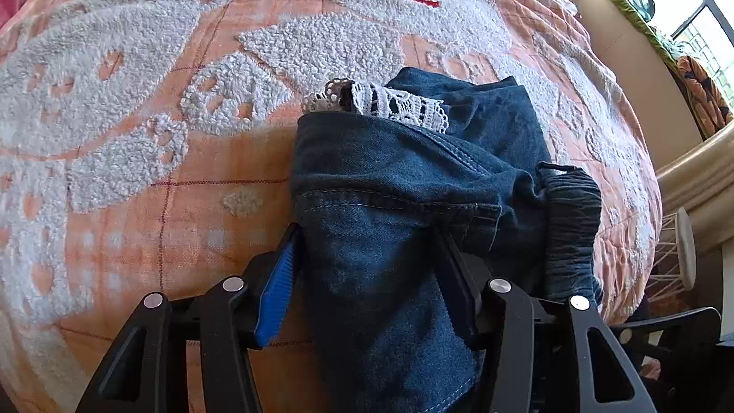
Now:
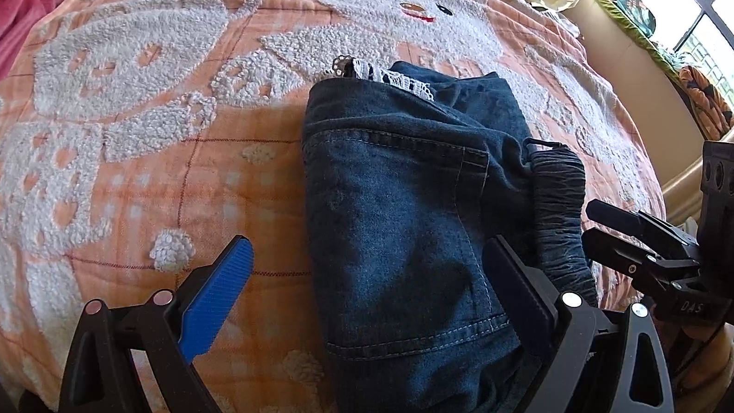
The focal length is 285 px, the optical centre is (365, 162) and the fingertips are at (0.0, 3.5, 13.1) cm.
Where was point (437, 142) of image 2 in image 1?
[447, 203]
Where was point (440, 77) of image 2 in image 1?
[453, 84]
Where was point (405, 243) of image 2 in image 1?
[414, 315]
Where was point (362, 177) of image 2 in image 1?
[365, 253]
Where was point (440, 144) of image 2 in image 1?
[451, 206]
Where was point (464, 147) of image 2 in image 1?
[476, 204]
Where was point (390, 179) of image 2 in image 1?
[395, 248]
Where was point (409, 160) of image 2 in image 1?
[415, 223]
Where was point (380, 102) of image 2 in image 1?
[385, 147]
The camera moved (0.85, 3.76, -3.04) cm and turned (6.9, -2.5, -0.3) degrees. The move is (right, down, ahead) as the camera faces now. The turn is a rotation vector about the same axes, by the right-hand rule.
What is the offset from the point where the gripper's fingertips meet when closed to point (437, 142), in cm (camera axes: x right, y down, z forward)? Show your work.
Match in image 1: (447, 203)
Lens distortion: small
Corrected for the turn = (447, 203) rotated by (-6.9, 2.5, 0.3) degrees = (463, 240)
Shift in y = 240 - 142 = 98 px
Pixels from centre = 240 - 162 = 78 px
Depth = (focal length * move down - pixels from centre * move ahead) / shift = (285 * 3.76 - 78 * (-3.04)) / 98 = (1071.6 - (-237.12)) / 98 = 1308.72 / 98 = 13.4 cm
Right of the camera = (x - centre x) * depth / focal length = (437 - 365) * 13.4 / 285 = 3.4 cm
Down from the camera = (y - centre y) * depth / focal length = (142 - 162) * 13.4 / 285 = -0.9 cm
From the fingertips = (right, down, depth) - fingertips = (3.4, -0.9, 13.4) - (0.0, 3.5, 13.1) = (3.4, -4.4, 0.3) cm
Would closing now pinch that exact spot? no
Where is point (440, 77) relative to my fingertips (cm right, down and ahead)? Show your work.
Match in image 1: (453, 84)
Lens distortion: small
Corrected for the turn = (453, 84) rotated by (-6.9, 2.5, 0.3) degrees = (465, 120)
Shift in y = 120 - 77 = 43 px
Pixels from centre = 120 - 162 = -42 px
Depth = (focal length * move down - pixels from centre * move ahead) / shift = (285 * 3.76 - (-42) * (-3.04)) / 43 = (1071.6 - 127.68) / 43 = 943.92 / 43 = 22.0 cm
Right of the camera ≈ 6.1 cm
Down from the camera ≈ -6.9 cm
From the fingertips = (right, down, depth) - fingertips = (6.1, -6.9, 22.0) - (0.0, 3.5, 13.1) = (6.1, -10.4, 8.9) cm
Would closing now pinch that exact spot? no
